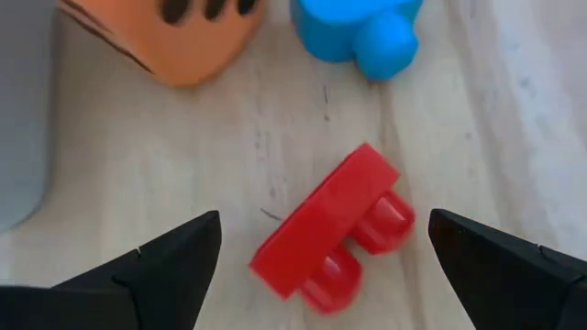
Give the depth of the spot at 280,29 relative to the camera.
=> The camera is 16.7 cm from the spot at 280,29.
I need to know which is nearer the camera, the spot at 139,200 or the spot at 277,257.
=> The spot at 277,257 is nearer.
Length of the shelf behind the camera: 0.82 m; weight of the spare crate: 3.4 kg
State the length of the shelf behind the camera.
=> 0.82 m
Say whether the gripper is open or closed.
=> Open
From where this photo was taken, how far away is the spot at 282,101?
=> Roughly 15.8 cm from the viewpoint.
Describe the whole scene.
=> A red block with two rounded pegs lies on a pale, wood-like surface, between the two black fingers of a gripper. Behind it are part of a blue object with a rounded knob and part of an orange object with dark holes. A blurry grey object sits at the left edge.
